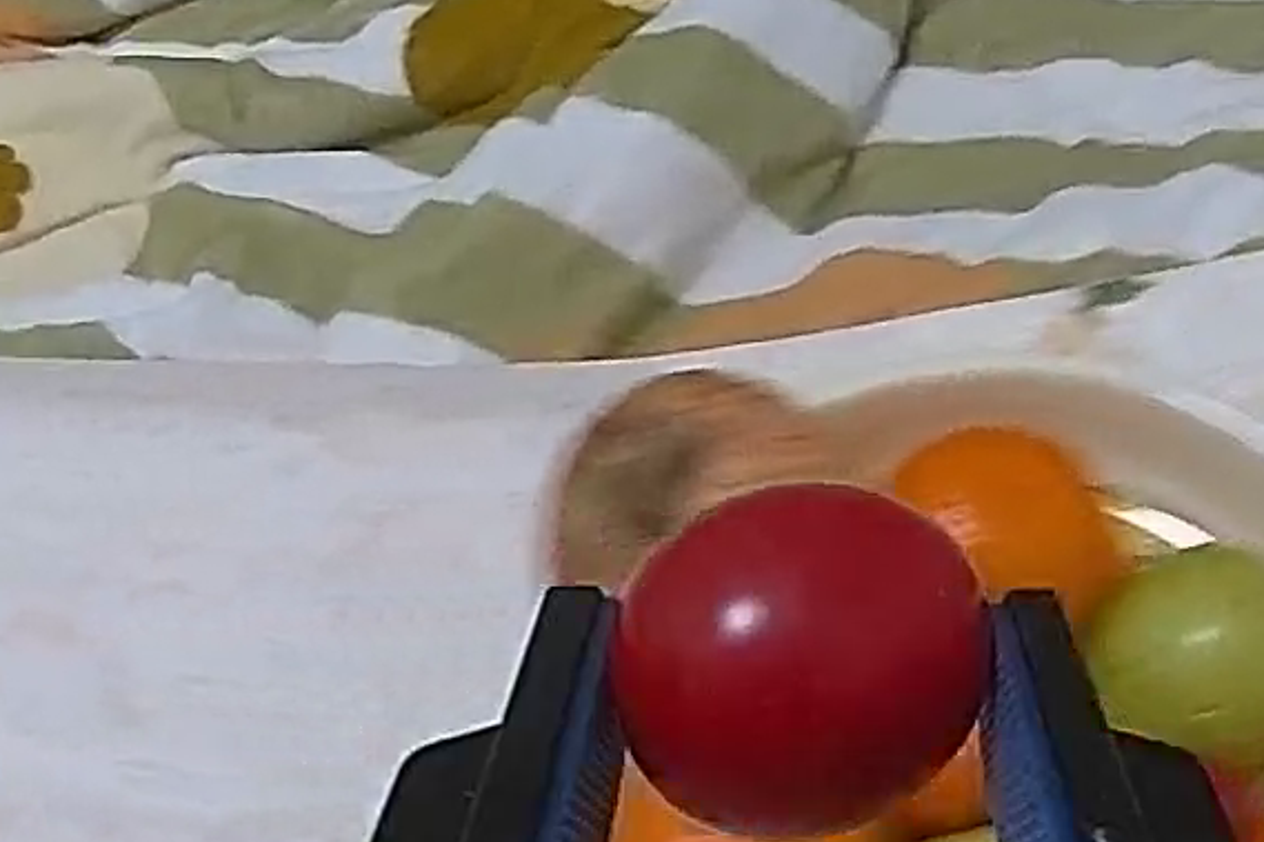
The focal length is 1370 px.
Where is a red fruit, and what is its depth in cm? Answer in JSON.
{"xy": [807, 634], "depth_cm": 10.4}
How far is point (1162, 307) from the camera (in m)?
0.384
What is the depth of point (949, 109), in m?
0.746
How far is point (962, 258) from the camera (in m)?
0.624
